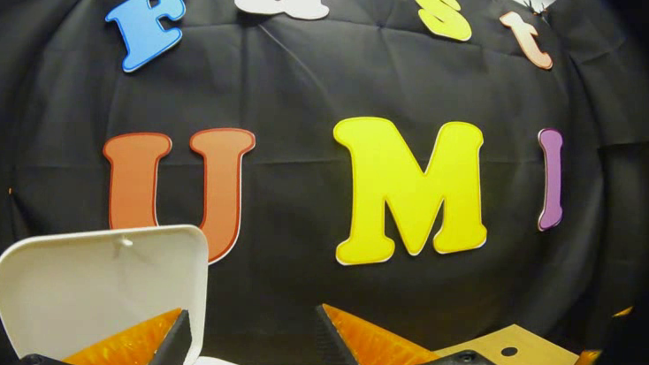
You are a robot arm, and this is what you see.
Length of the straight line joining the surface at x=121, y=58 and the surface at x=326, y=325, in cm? approximately 74.9 centimeters
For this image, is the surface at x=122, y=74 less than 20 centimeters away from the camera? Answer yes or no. no
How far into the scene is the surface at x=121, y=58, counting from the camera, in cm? approximately 49.8 centimeters
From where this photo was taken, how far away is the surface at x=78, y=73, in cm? approximately 44.2 centimeters
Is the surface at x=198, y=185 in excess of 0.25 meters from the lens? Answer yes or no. yes
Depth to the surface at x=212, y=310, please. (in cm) approximately 44.2 centimeters
